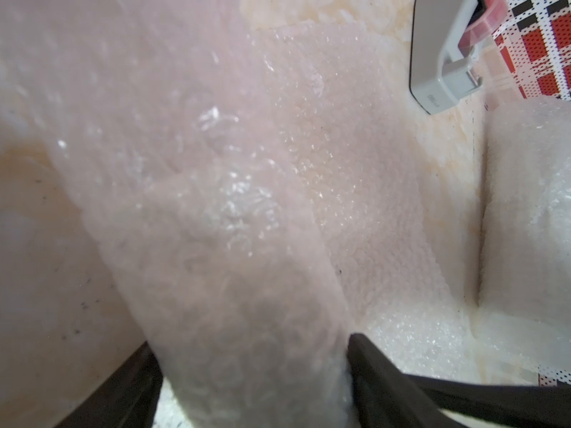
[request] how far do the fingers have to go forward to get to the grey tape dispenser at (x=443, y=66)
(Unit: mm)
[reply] Roughly 187 mm.
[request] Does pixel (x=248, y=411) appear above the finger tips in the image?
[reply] No.
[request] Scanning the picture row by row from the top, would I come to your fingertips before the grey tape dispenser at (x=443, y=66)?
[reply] No.
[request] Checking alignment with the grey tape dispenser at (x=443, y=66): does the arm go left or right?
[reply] Right.
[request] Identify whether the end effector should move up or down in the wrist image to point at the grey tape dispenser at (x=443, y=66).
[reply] Up.
